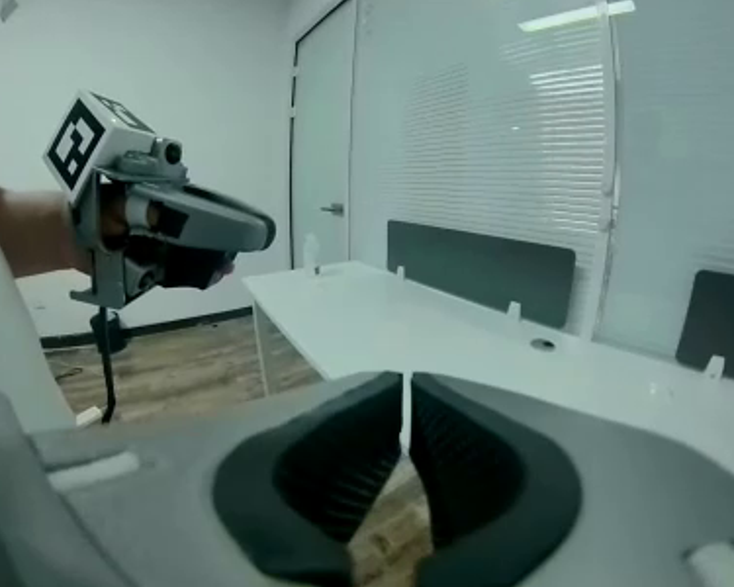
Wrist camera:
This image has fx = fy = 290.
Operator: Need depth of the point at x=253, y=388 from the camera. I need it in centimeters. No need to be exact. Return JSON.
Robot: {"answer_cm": 174}
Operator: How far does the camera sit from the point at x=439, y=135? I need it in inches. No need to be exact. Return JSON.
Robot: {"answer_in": 38}
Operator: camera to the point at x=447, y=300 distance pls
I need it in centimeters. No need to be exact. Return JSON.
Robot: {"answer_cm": 102}
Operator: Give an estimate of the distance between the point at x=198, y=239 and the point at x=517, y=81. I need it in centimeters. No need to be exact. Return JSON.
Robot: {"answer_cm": 95}
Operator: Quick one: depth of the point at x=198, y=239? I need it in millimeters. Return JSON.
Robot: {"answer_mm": 187}
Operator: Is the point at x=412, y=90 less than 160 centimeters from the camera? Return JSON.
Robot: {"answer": true}
